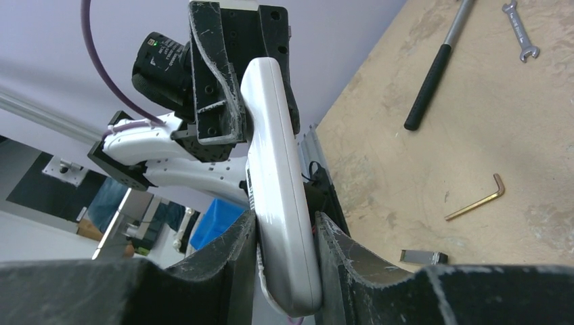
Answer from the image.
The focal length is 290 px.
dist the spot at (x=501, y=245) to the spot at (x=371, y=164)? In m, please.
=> around 0.232 m
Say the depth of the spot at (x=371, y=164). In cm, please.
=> around 45.8 cm
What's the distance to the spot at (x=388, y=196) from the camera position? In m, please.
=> around 0.391 m
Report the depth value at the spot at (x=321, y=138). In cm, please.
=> around 67.5 cm
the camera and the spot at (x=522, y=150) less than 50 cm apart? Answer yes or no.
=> yes
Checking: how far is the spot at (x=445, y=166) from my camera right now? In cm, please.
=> around 33.0 cm
